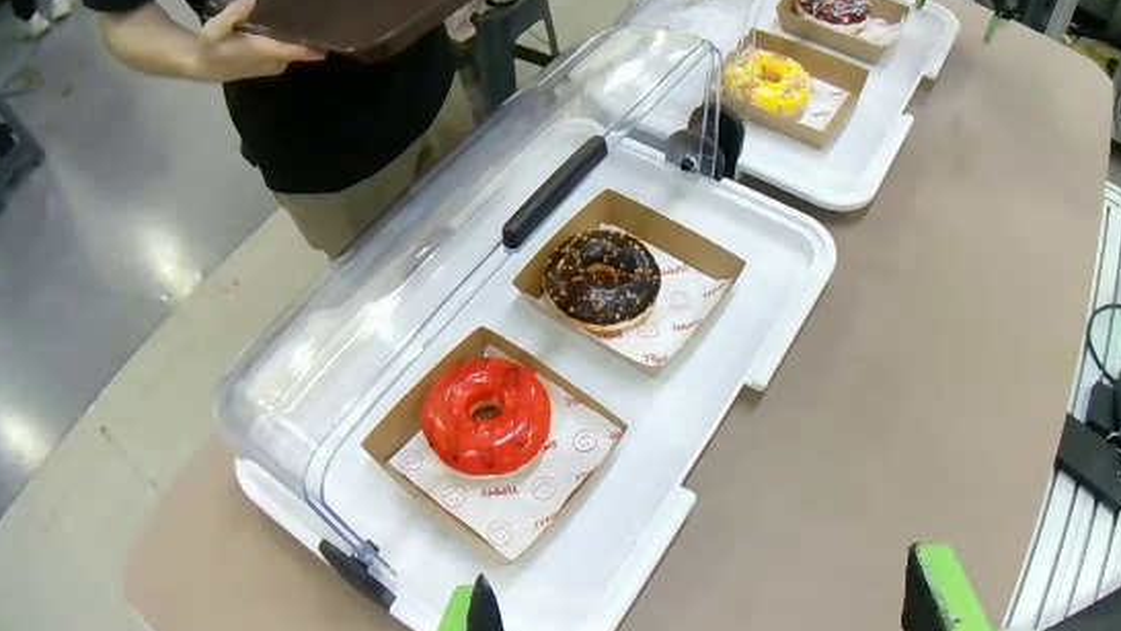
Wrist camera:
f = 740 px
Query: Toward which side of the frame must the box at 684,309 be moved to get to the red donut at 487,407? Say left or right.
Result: left
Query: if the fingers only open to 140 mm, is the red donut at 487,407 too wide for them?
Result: nope
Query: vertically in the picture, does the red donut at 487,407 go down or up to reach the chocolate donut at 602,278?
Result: up
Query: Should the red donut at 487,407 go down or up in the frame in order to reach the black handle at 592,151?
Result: up
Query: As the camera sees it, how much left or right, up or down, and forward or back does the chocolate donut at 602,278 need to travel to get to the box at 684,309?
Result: right by 66 mm, down by 23 mm, forward by 13 mm
